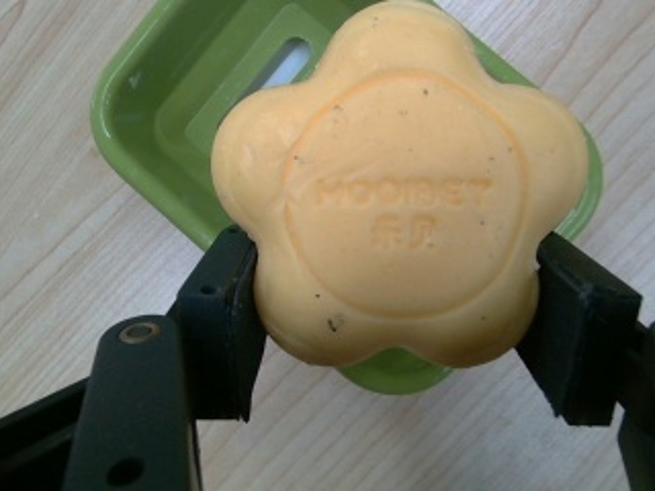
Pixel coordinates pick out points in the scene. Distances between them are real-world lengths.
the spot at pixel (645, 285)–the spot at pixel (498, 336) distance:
0.112 m.
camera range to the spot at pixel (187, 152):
0.143 m.
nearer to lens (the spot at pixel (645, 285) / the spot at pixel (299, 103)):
The spot at pixel (299, 103).
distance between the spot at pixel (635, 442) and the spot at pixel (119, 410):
0.073 m.
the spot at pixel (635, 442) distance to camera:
0.065 m.
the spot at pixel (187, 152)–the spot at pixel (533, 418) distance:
0.146 m.
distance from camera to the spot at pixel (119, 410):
0.054 m.
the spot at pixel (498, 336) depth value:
0.068 m.
